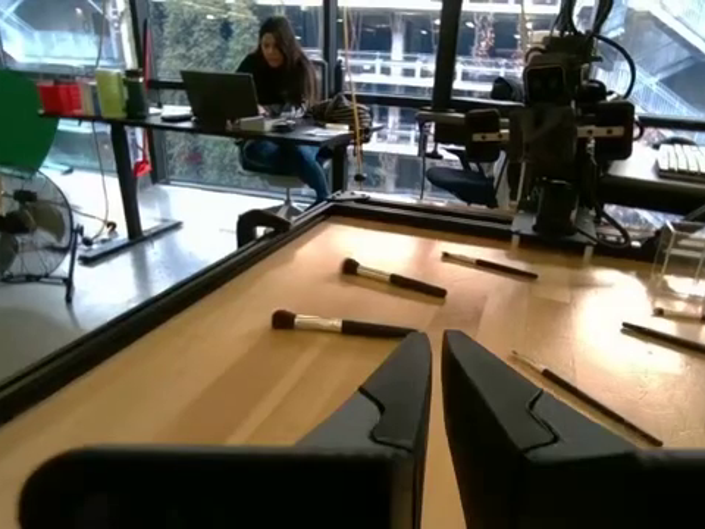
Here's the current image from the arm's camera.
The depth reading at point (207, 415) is 0.36m.
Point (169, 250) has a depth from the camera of 2.98m.
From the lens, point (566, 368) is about 0.41m away.
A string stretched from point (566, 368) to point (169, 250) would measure 2.88m.
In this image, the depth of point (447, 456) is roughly 0.32m.
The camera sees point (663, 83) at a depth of 2.60m.
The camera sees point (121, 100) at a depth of 2.43m.
